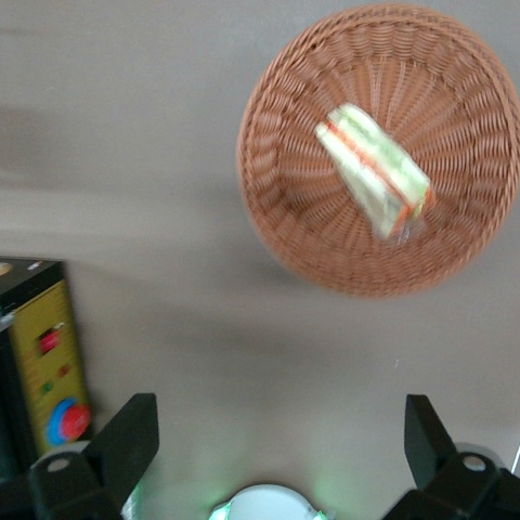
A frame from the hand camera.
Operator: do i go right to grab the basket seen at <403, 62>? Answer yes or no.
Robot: Yes.
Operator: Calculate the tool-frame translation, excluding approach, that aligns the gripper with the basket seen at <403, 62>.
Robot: 4.1 in to the right; 8.4 in up.
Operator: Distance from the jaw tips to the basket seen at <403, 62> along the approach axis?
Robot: Approximately 12.1 in.
